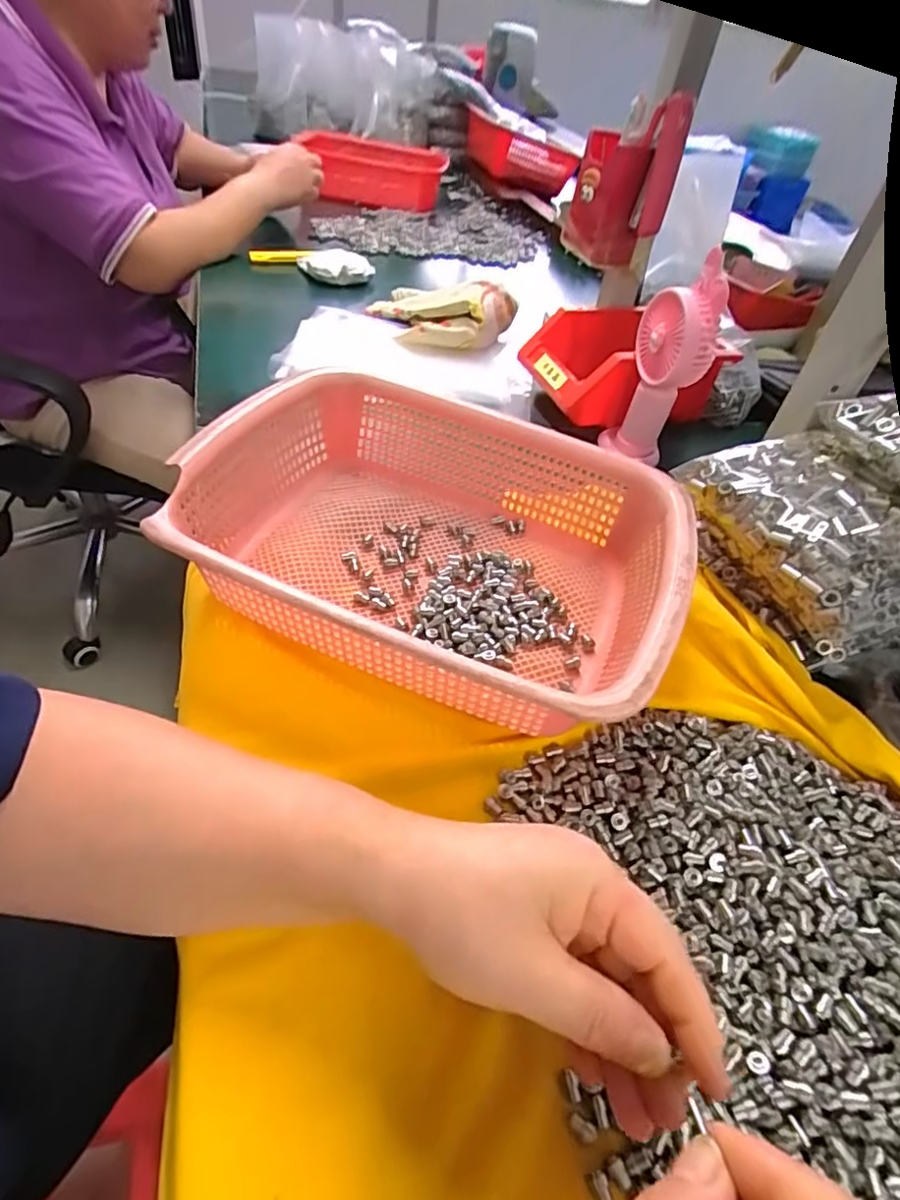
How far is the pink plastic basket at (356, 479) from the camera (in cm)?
37.1
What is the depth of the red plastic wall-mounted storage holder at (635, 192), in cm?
55.8
